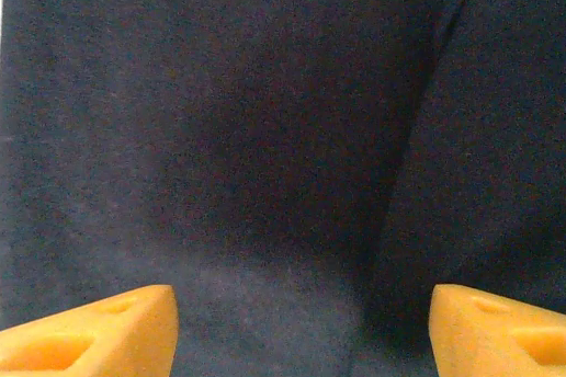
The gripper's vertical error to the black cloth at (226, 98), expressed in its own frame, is 0.035 metres up.
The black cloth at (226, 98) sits 0.054 metres from the gripper's fingertips.
